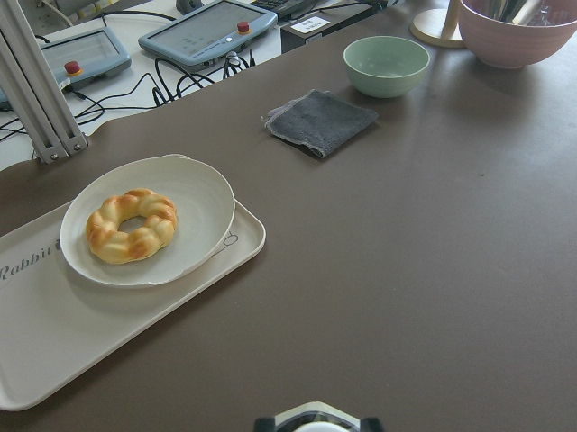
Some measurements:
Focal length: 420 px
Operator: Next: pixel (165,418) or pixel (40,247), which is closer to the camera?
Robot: Pixel (165,418)
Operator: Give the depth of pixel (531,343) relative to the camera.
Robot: 39.3 cm
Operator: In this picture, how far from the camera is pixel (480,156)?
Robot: 57.3 cm
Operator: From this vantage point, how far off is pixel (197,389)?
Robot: 37.8 cm
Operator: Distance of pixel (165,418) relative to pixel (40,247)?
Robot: 26.7 cm
